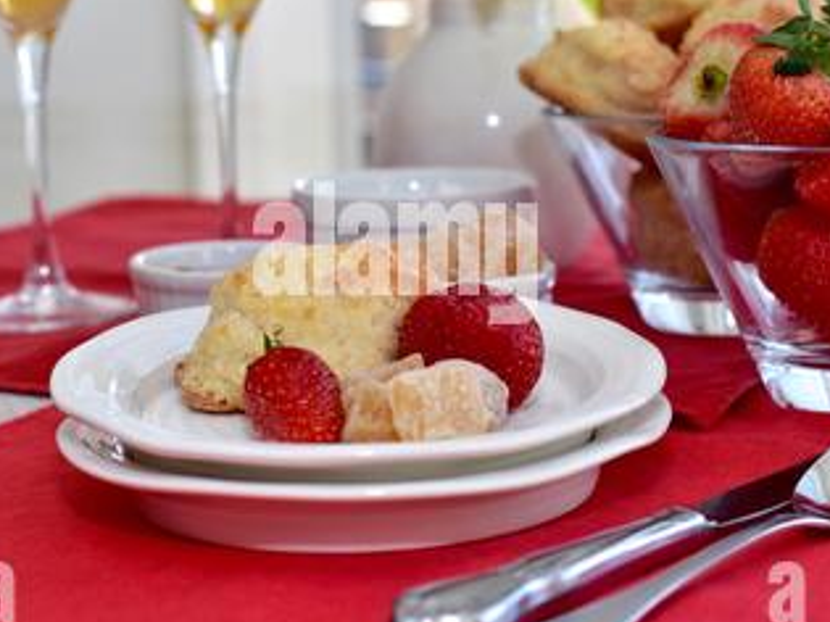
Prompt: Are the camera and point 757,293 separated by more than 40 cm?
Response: yes

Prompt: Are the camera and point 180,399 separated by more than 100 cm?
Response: no

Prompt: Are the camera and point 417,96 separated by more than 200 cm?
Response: no

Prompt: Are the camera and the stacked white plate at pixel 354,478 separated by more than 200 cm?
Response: no

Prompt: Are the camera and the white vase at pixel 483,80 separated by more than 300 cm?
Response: no

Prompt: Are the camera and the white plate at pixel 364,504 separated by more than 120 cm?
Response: no

